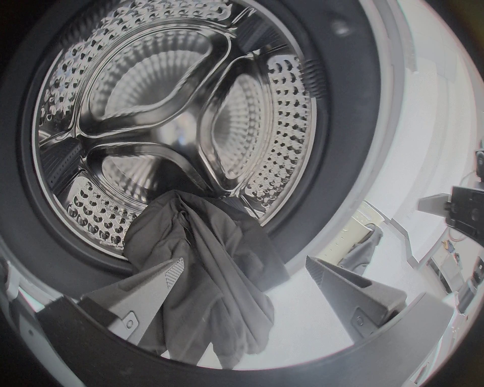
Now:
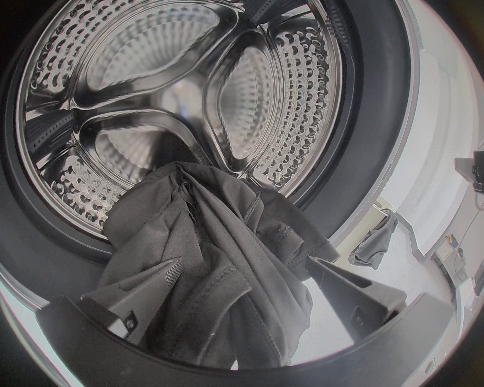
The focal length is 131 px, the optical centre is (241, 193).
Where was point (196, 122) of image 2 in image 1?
[192, 151]
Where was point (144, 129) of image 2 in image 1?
[145, 157]
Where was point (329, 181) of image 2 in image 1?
[296, 216]
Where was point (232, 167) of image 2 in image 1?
[225, 186]
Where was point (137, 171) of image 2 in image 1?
[139, 189]
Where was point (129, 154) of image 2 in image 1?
[132, 176]
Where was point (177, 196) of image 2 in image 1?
[177, 222]
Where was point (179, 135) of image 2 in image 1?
[177, 162]
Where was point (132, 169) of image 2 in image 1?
[135, 187]
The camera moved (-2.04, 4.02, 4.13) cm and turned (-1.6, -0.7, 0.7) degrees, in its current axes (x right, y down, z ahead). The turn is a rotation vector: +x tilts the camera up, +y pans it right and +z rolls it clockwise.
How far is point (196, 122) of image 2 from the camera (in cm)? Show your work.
Match in image 1: (192, 151)
Lens distortion: too large to triangulate
Depth by eye ~ 24.1 cm
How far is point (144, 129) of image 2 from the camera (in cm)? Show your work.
Match in image 1: (145, 157)
Lens distortion: too large to triangulate
Depth by eye ~ 21.3 cm
